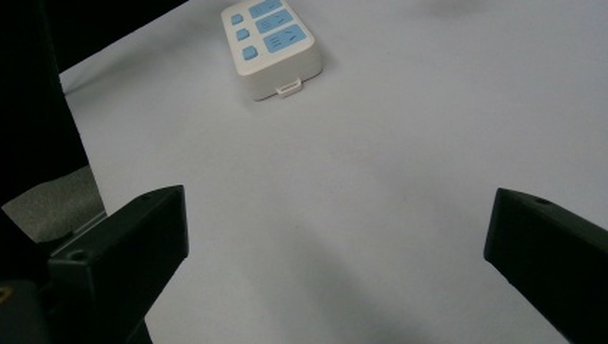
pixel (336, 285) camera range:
15.6cm
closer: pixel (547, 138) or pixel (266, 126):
pixel (547, 138)
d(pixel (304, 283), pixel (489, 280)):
8.6cm
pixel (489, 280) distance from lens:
13.7cm
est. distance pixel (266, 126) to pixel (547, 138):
18.3cm
